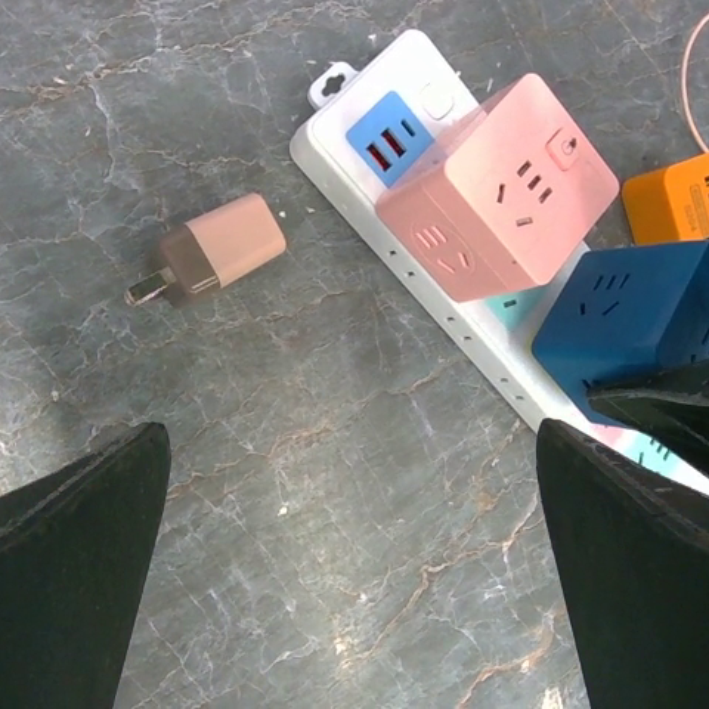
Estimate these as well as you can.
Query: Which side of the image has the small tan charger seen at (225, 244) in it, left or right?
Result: Left.
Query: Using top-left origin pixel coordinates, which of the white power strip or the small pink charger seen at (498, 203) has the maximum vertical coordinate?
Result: The white power strip.
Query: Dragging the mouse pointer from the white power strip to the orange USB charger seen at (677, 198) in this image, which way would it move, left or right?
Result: Right.
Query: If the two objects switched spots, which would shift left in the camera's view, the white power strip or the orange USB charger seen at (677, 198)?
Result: The orange USB charger.
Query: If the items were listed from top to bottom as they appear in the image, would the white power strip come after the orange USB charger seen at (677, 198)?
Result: Yes.
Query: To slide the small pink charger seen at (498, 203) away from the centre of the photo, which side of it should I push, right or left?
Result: Left.
